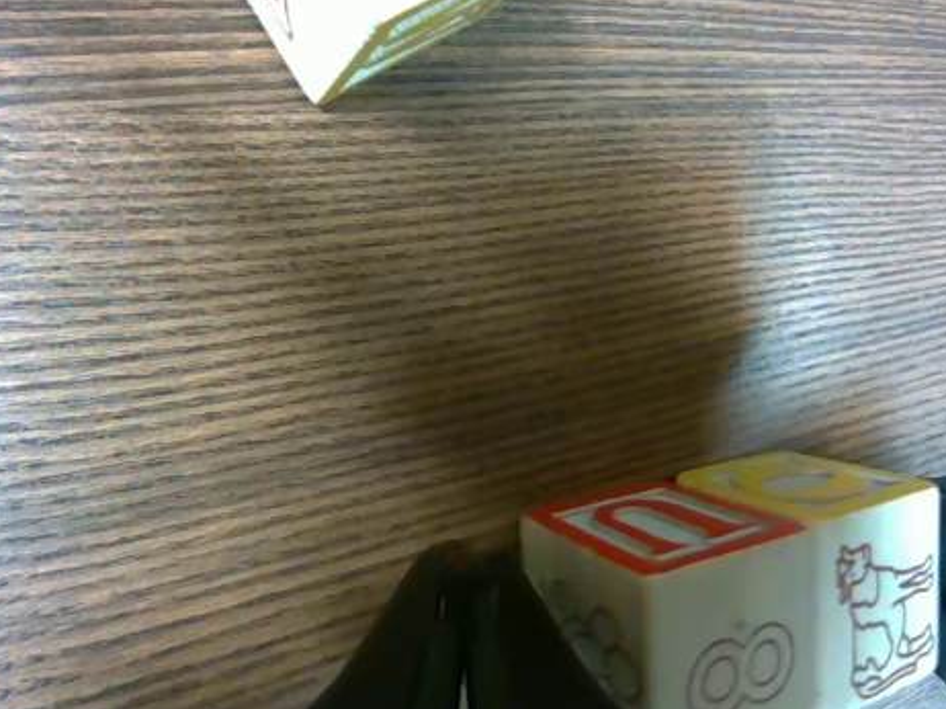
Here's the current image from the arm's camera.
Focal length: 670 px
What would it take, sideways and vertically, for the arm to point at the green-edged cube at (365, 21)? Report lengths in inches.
left: 0.3 inches, up: 2.9 inches

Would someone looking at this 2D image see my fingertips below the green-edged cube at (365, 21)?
yes

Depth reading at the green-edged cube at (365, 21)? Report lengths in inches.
around 2.5 inches

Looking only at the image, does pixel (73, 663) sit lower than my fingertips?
yes

